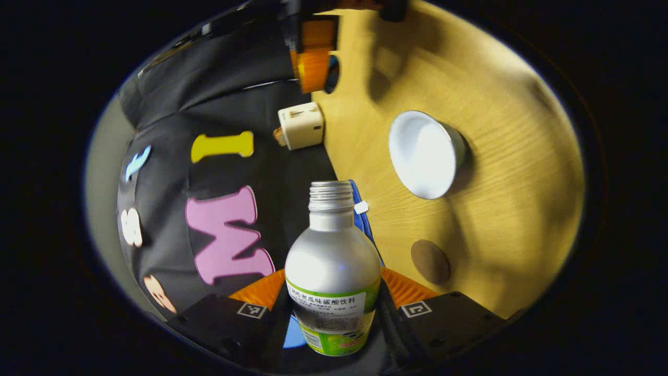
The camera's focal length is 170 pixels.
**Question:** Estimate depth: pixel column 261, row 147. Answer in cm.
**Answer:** 65.5cm, roughly.

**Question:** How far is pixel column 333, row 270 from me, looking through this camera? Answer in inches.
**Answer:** Depth: 3.0in.

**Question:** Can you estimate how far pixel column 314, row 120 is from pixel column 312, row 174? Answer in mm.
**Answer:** About 238mm.

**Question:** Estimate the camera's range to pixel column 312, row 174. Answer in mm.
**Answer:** The camera is 658mm from pixel column 312, row 174.

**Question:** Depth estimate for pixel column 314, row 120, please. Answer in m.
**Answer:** Approximately 0.572m.

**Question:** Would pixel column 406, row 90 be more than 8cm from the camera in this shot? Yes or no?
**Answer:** Yes

